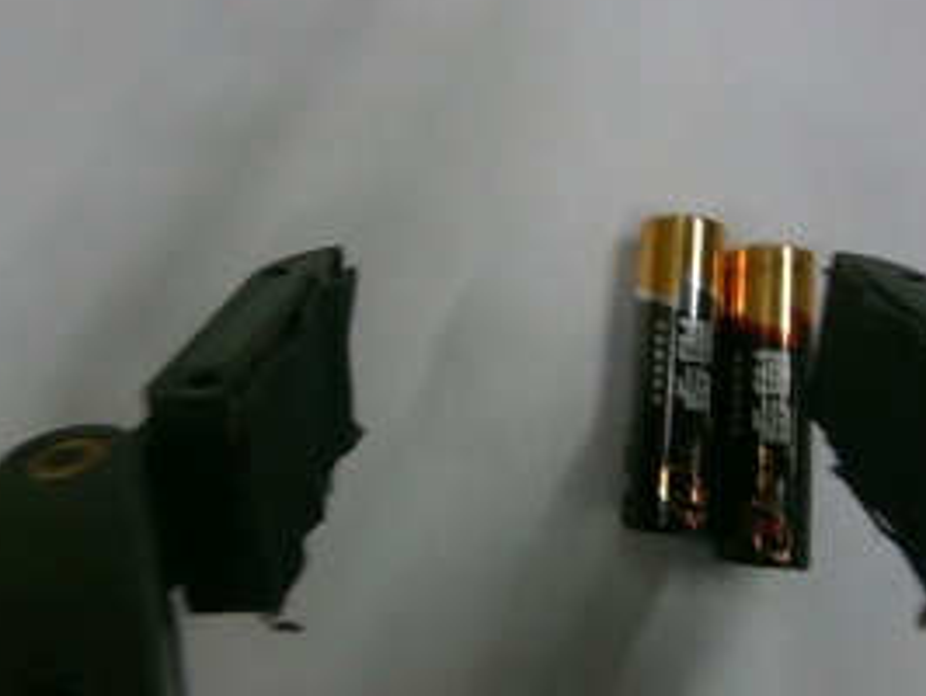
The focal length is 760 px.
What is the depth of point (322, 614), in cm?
11.5
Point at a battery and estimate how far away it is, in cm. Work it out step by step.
Pixel: (680, 238)
Opposite edges: (663, 531), (683, 215)
Apparent span = √((683 - 663)² + (531 - 215)²) = 317 px
Real span ≈ 4.8 cm
Distance = focal length · real span / apparent span = 760 · 4.8 / 317 = 11.5 cm
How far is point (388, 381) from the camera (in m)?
0.124
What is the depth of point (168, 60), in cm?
13.4
